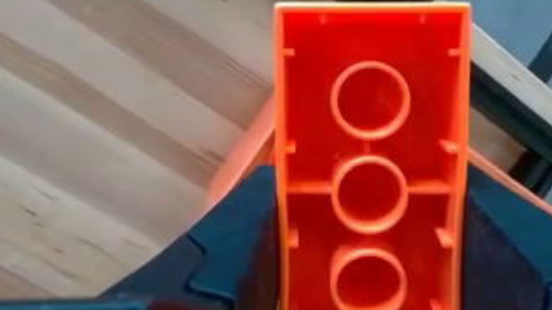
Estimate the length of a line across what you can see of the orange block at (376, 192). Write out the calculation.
True size ~ 3.0 cm
Opposite edges: (279, 192), (463, 192)
Size in pixels = 463 - 279 = 184 px
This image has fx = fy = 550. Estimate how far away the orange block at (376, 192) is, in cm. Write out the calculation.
Depth = focal length * true size / size in pixels = 550 * 3.0 / 184 = 9.0 cm
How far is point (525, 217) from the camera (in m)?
0.080
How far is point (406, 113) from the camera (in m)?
0.086
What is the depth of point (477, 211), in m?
0.082
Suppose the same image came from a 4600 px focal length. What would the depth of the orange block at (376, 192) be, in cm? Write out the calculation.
Depth = focal length * true size / size in pixels = 4600 * 3.0 / 184 = 75.0 cm
